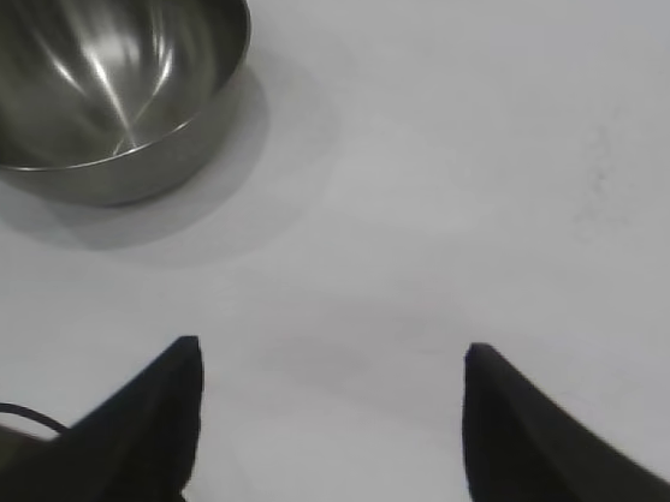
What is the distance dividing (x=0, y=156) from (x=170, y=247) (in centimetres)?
11.6

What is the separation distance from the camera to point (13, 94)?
38.6 centimetres

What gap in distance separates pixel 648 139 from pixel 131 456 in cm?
38.1

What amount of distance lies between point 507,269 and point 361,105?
14.7 centimetres

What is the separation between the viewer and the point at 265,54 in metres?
0.43

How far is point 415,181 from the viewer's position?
0.37 metres

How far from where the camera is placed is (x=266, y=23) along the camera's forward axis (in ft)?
1.47

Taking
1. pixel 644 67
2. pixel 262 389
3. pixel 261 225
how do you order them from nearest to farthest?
pixel 262 389 → pixel 261 225 → pixel 644 67

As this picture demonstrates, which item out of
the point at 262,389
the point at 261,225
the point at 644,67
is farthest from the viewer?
the point at 644,67

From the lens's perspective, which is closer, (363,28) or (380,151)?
(380,151)

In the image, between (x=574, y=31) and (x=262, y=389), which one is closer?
(x=262, y=389)

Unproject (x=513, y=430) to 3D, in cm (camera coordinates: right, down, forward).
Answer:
(2.7, 2.7, 9.5)

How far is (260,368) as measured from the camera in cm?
31.1

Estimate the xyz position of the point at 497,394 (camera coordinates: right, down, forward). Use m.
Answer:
(0.026, 0.023, 0.101)

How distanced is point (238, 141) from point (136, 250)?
9.5cm

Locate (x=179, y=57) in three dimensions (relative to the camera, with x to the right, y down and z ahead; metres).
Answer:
(-0.105, -0.131, 0.414)

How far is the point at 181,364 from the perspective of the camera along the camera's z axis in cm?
10.8

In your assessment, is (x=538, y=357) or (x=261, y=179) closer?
(x=538, y=357)

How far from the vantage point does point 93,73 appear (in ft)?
1.36

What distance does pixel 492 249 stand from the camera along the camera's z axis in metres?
0.34

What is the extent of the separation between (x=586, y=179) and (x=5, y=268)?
1.100 ft

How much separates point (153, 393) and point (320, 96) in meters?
0.34

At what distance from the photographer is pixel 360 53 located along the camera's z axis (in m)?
0.43
